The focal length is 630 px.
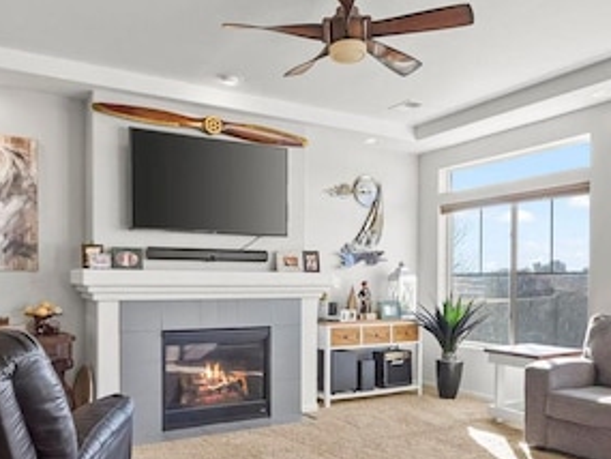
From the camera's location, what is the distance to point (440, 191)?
646 centimetres

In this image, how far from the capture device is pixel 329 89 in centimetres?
507

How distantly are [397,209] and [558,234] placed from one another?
1.70 metres

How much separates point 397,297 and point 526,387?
2360 mm

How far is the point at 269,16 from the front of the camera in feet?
12.4

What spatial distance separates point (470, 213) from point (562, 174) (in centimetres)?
119

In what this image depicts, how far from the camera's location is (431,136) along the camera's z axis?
19.7ft

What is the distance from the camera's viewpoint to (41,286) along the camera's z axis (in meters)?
4.68

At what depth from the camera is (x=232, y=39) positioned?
416cm

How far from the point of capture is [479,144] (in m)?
6.00

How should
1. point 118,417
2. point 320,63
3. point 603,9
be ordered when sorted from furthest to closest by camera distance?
1. point 320,63
2. point 603,9
3. point 118,417

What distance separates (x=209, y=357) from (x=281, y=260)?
106 centimetres

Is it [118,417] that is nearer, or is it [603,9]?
[118,417]

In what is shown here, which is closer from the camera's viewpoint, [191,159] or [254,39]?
[254,39]

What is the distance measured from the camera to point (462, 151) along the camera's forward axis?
6185mm

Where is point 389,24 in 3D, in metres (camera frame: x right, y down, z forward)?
(0.40, -0.93, 3.09)

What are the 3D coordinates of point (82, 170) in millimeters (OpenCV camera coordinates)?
(-1671, -406, 4959)

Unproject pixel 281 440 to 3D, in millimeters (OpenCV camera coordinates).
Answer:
(-158, 1498, 4240)

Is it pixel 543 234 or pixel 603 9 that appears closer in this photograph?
pixel 603 9

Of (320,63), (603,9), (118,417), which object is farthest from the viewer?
(320,63)

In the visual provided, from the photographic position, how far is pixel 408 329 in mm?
5887

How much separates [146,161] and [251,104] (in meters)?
1.00

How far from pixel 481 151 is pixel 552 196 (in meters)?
0.89
